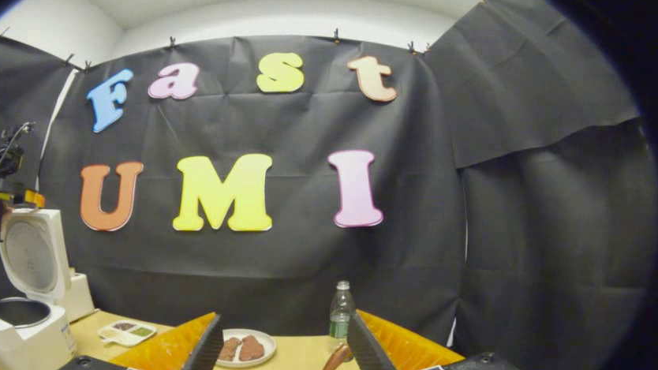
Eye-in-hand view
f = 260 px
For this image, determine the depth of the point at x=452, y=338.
78.2cm.
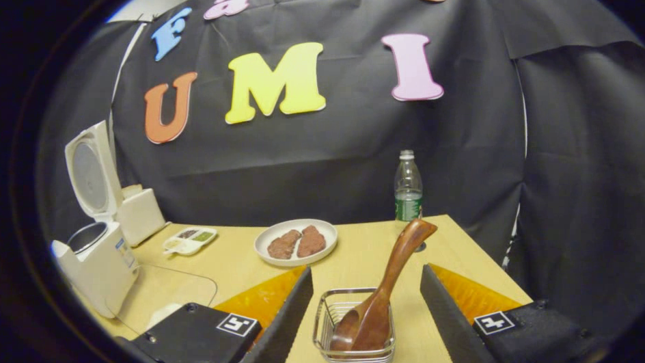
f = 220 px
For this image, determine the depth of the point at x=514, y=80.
49.0cm.
